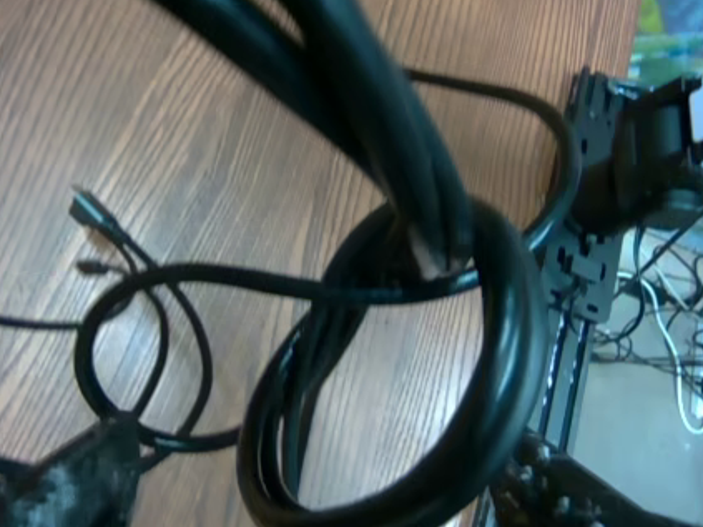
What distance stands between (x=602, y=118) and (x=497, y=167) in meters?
0.111

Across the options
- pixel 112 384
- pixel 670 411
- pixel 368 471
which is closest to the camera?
pixel 112 384

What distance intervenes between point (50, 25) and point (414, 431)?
448 mm

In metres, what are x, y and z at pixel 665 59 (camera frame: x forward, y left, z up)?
(1.029, -0.589, 0.384)

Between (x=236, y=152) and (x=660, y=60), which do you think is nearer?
(x=236, y=152)

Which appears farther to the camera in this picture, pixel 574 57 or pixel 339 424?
pixel 574 57

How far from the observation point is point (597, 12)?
58.4 centimetres

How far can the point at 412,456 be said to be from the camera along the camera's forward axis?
1.410 feet

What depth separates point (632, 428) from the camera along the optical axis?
4.753ft

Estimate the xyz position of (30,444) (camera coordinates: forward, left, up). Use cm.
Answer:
(36.3, 22.2, -12.6)

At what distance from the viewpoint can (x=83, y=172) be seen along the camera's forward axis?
1.354ft

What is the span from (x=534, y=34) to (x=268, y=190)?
1.077 feet

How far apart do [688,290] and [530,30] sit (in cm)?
134.0

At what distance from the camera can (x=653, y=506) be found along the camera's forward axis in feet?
4.660

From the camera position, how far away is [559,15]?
570mm

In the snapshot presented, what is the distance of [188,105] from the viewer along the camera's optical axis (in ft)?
1.464

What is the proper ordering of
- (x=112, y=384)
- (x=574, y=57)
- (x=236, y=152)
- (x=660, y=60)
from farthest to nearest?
(x=660, y=60) → (x=574, y=57) → (x=236, y=152) → (x=112, y=384)

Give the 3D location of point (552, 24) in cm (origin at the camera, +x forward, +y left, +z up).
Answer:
(56.5, -20.9, 24.9)

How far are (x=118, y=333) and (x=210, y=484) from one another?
0.129m

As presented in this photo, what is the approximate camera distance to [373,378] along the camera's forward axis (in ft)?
1.426

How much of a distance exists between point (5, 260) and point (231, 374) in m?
0.187

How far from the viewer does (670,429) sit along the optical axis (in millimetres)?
1481

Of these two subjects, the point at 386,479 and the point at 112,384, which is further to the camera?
the point at 386,479
